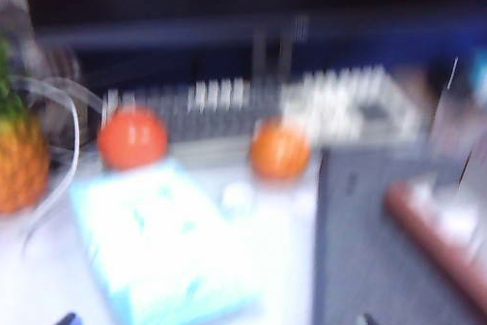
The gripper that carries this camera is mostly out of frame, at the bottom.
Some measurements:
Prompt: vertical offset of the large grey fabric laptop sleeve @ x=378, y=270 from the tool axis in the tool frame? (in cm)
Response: Shift 21.6 cm down.

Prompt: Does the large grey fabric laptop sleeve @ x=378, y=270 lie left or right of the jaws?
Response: Right, I think.

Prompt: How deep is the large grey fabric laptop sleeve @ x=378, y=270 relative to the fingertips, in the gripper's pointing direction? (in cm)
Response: Something like 23.2 cm.

